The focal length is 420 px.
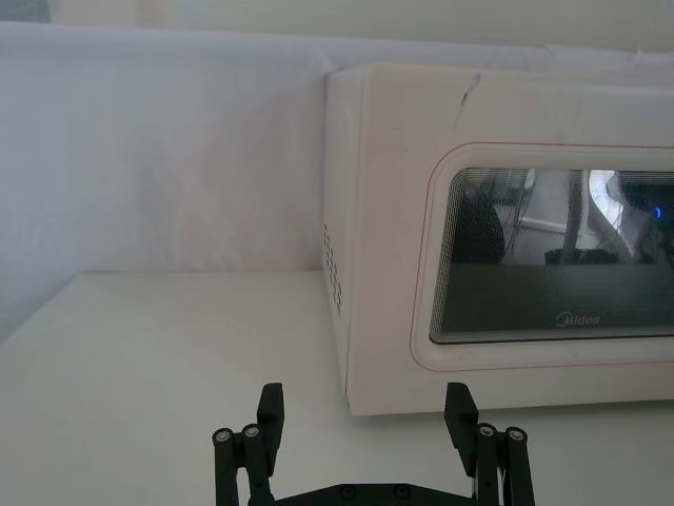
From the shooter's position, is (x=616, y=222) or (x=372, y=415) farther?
(x=372, y=415)

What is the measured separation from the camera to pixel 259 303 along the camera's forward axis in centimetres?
48.8

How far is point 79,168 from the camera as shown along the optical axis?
498 millimetres

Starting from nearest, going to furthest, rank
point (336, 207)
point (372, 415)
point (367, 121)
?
point (367, 121) → point (372, 415) → point (336, 207)

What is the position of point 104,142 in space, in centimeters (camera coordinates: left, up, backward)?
(27.9, 13.1, -49.1)

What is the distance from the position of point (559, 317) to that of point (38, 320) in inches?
19.65

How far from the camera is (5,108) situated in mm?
467

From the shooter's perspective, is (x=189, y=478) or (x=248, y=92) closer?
(x=189, y=478)

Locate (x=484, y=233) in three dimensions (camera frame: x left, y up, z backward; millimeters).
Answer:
(-92, 13, -265)

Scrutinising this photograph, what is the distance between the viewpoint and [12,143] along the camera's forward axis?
481mm

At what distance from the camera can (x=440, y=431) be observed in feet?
1.026

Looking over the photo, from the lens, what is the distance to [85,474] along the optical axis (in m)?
0.271

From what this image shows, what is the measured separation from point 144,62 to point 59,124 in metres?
0.126

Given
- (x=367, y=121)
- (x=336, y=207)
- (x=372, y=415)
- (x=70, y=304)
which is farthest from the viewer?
(x=70, y=304)

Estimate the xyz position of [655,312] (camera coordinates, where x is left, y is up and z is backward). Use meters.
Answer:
(-0.232, -0.044, -0.304)

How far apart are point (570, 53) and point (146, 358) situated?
1.945ft

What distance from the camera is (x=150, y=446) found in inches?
11.57

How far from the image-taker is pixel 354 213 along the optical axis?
0.254 metres

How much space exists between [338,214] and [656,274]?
244mm

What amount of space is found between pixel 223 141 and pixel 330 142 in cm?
14.1

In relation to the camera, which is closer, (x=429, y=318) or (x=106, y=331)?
(x=429, y=318)

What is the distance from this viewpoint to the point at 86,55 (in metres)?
0.455

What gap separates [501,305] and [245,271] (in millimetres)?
368
